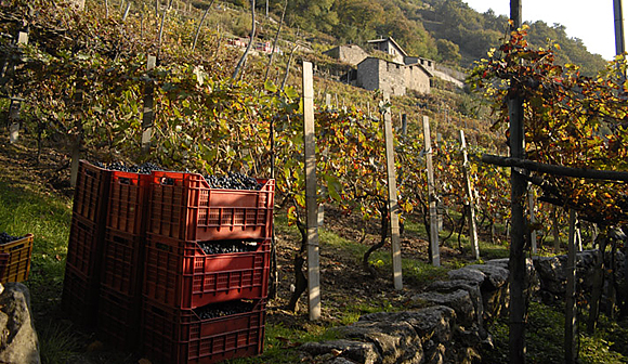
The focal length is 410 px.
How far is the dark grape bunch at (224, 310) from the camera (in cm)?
248.0
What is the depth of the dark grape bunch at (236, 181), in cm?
260.0
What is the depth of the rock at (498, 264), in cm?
623.8
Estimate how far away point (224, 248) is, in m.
2.50
